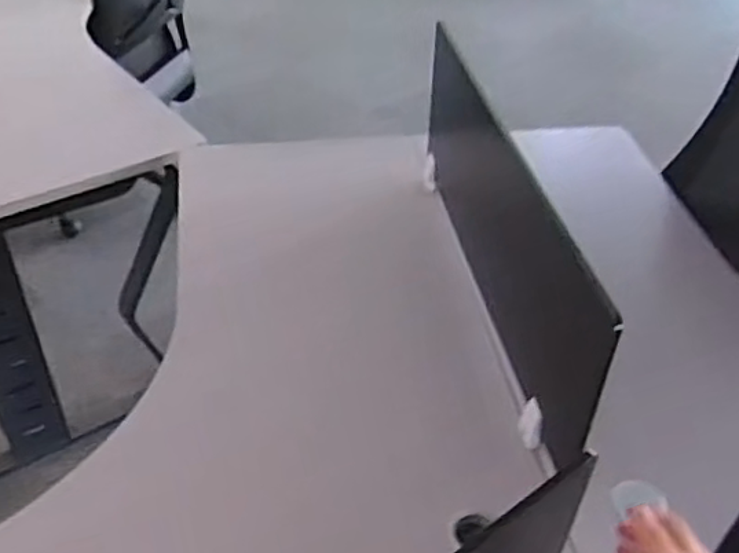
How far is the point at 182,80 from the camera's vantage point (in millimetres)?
2616

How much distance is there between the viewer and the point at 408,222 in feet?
4.868

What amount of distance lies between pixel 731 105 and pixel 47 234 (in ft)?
6.519

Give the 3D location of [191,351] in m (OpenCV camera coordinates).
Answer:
(-0.257, 0.113, 1.149)

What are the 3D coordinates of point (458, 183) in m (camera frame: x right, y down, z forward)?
(0.156, -0.155, 1.357)

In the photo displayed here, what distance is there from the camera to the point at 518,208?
3.386 ft

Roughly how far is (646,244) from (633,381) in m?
0.312

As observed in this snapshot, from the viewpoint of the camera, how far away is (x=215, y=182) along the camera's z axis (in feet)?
5.114

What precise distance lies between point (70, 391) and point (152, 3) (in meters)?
1.124

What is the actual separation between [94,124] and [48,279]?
100.8cm

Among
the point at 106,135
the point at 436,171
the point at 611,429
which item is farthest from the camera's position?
the point at 611,429

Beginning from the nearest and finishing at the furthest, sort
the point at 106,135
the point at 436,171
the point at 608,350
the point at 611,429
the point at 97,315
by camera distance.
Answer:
the point at 608,350
the point at 436,171
the point at 106,135
the point at 611,429
the point at 97,315

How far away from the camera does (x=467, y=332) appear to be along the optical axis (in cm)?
120.6

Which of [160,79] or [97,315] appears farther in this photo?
[160,79]

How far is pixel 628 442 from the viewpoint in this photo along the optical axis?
1767mm

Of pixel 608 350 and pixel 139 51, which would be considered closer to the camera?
pixel 608 350

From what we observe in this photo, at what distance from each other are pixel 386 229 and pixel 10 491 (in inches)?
41.19

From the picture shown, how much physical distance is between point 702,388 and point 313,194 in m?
0.879

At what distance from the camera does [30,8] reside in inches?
82.58

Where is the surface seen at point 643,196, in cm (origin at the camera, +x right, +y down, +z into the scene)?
(57.6, -16.4, 164.2)

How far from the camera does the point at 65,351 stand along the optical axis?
6.984 ft

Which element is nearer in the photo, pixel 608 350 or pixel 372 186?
pixel 608 350

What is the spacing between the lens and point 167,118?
1641 mm
